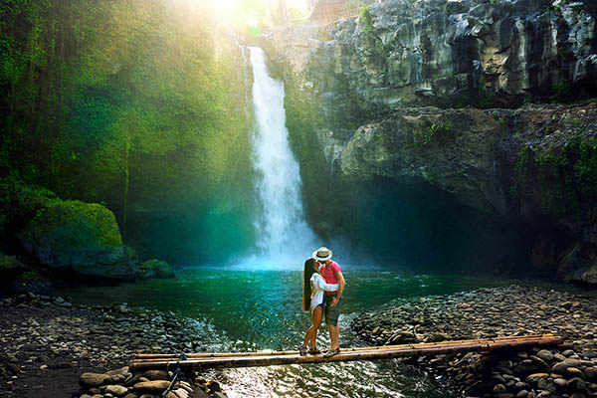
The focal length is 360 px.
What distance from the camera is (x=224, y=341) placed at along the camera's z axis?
8.22 meters

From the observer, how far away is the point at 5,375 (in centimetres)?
548

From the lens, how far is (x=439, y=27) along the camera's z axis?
69.1ft

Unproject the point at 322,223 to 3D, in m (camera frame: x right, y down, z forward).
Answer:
(1.69, 1.69, 25.14)

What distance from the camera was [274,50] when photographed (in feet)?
89.6

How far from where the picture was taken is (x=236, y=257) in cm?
2522

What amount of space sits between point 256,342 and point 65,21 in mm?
18428

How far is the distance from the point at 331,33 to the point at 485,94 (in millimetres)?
12289

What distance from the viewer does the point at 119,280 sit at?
15.4 metres

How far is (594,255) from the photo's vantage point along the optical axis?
13758mm

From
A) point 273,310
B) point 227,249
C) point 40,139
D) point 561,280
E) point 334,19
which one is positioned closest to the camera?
point 273,310

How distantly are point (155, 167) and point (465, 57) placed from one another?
1856 cm

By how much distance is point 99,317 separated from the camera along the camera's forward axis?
9.34m

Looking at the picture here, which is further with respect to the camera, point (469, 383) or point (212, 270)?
point (212, 270)

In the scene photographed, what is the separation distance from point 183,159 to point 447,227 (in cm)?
1650

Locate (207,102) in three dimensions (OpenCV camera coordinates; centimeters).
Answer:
(-554, -585, 2212)

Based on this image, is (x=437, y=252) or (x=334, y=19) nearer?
(x=437, y=252)

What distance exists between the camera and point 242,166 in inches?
965

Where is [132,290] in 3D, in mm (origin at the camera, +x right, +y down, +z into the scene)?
(-6292, 3458, 13805)

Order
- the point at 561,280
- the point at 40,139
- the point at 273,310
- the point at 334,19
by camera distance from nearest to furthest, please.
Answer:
the point at 273,310 < the point at 561,280 < the point at 40,139 < the point at 334,19

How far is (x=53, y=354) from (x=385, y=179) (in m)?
18.2

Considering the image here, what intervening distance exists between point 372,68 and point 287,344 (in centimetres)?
1957

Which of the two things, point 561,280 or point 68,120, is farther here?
point 68,120
